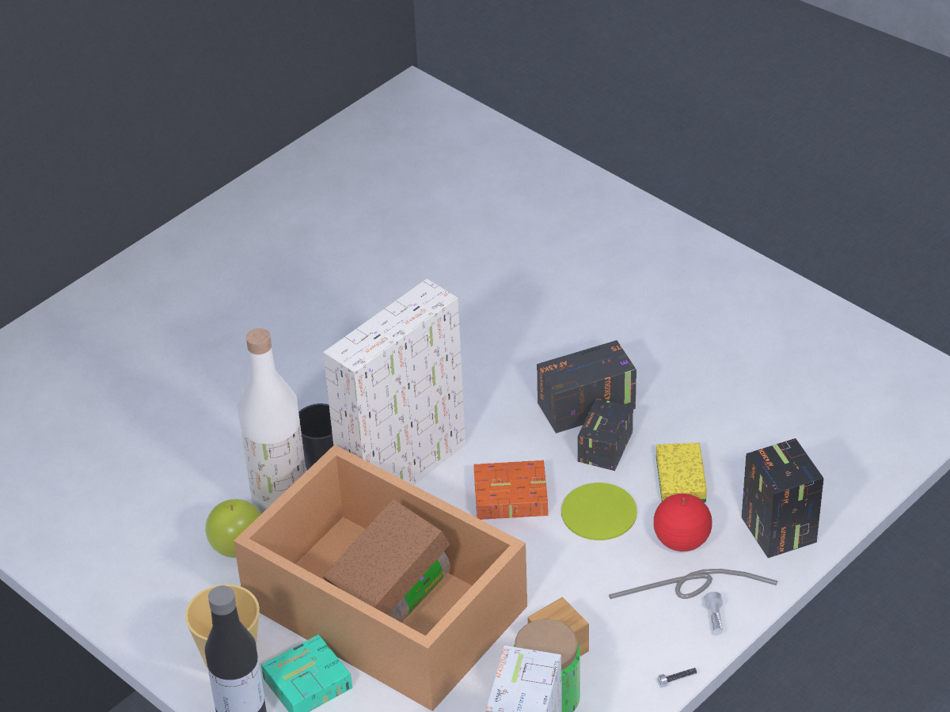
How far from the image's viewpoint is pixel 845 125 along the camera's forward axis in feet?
16.32

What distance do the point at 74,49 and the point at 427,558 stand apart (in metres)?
0.90

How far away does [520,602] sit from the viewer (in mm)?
2752

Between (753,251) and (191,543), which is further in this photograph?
(753,251)

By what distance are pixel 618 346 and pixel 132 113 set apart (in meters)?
0.79

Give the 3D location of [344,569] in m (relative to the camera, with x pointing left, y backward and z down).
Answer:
(0.160, -2.702, 0.263)

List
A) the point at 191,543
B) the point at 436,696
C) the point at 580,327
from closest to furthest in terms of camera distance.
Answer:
the point at 436,696 → the point at 191,543 → the point at 580,327

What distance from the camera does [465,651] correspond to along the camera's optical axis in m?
2.67

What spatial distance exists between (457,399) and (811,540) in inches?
19.56

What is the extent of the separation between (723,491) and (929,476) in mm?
274

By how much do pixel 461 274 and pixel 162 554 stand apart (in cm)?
66.3

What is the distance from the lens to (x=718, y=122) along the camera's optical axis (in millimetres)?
5000

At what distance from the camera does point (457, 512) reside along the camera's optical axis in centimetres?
273.4

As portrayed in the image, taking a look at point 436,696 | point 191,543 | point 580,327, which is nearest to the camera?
point 436,696

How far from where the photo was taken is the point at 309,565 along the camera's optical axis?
2834mm

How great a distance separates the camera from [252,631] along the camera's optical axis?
2664 mm

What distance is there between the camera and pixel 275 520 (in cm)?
274.9

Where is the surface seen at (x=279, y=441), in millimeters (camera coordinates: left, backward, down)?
(249, -2790, 108)

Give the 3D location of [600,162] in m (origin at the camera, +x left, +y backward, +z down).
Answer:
(-0.280, -4.907, -0.432)

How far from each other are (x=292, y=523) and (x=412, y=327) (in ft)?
0.96

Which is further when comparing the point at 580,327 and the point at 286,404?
the point at 580,327

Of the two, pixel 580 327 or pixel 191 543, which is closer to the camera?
pixel 191 543

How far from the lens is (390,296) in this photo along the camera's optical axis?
321.2cm
